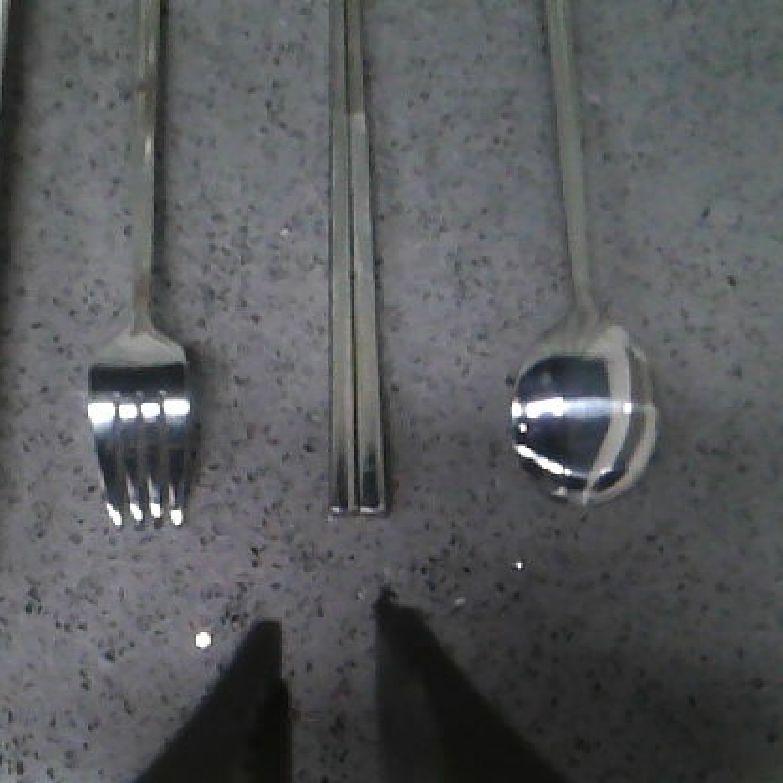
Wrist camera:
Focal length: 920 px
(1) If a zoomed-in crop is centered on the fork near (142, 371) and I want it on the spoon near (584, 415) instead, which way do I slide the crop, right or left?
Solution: right
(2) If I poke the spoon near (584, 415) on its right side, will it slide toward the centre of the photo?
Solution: yes
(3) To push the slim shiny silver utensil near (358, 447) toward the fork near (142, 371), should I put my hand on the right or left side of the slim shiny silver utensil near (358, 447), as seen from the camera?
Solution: right
